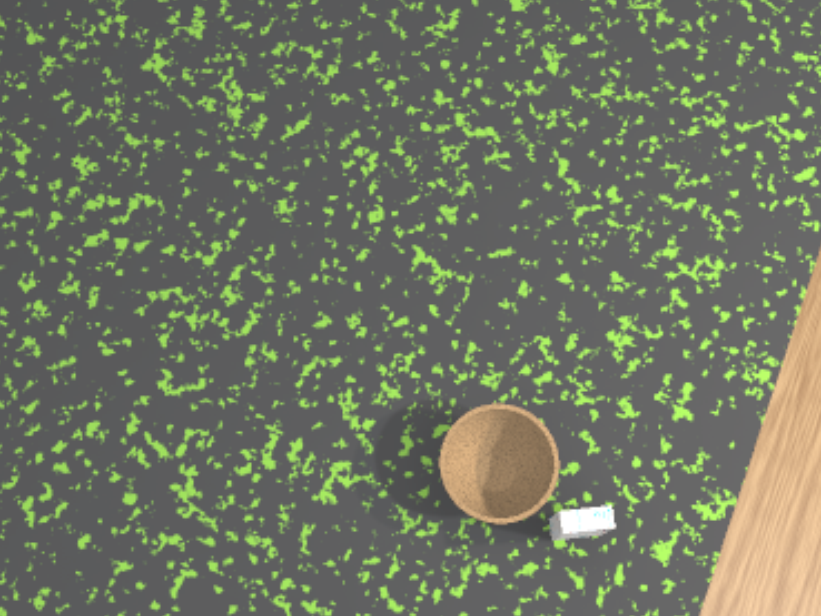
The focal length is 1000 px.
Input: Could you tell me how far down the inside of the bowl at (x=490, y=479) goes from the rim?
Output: approximately 4.0 cm
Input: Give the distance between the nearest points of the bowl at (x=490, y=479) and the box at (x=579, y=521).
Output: approximately 1.0 cm
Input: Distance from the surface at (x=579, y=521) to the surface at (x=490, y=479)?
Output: approximately 8.5 cm
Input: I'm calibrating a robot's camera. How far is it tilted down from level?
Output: approximately 72 degrees
